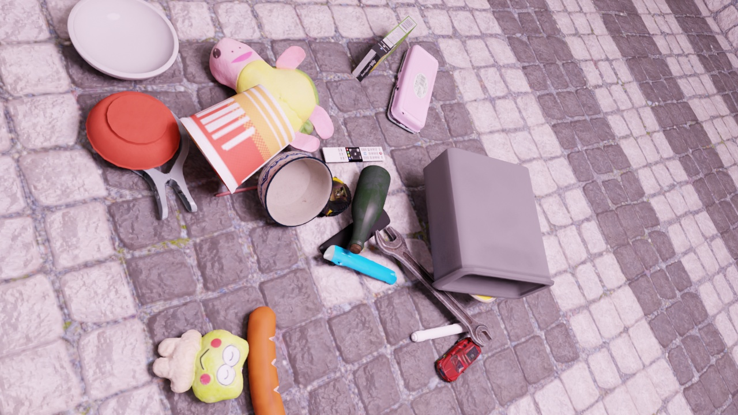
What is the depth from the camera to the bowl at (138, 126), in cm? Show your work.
Edge pixels: (85, 130), (179, 130)
True size parallel to the image plane ≈ 12.9 cm
Apparent size = 179 - 85 = 94 px
Focal length ≈ 530 px
Distance = focal length * true size / apparent size = 530 * 12.9 / 94 = 72.7 cm
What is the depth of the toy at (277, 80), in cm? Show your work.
Edge pixels: (222, 38), (333, 134)
True size parallel to the image plane ≈ 23.8 cm
Apparent size = sqrt((333 - 222)^2 + (134 - 38)^2) = 147 px
Distance = focal length * true size / apparent size = 530 * 23.8 / 147 = 85.8 cm
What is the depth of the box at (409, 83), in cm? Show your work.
Edge pixels: (423, 48), (403, 128)
True size parallel to the image plane ≈ 16.9 cm
Apparent size = sqrt((423 - 403)^2 + (128 - 48)^2) = 82 px
Distance = focal length * true size / apparent size = 530 * 16.9 / 82 = 109.2 cm
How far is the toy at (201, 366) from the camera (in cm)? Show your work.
Edge pixels: (152, 366), (243, 366)
True size parallel to the image plane ≈ 11.6 cm
Apparent size = 243 - 152 = 91 px
Distance = focal length * true size / apparent size = 530 * 11.6 / 91 = 67.6 cm
